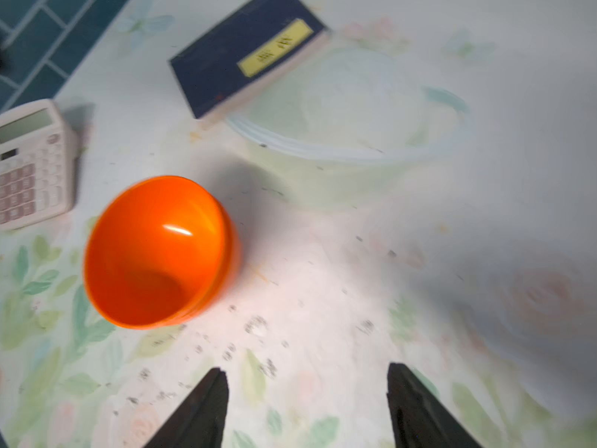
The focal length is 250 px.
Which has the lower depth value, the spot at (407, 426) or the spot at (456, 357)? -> the spot at (407, 426)
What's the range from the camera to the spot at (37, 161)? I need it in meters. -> 0.339 meters
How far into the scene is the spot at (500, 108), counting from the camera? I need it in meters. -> 0.239 meters
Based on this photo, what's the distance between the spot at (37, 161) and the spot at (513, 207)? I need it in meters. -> 0.552 meters
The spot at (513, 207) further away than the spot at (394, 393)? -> yes
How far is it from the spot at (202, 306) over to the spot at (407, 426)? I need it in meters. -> 0.158 meters
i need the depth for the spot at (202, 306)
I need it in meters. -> 0.192 meters
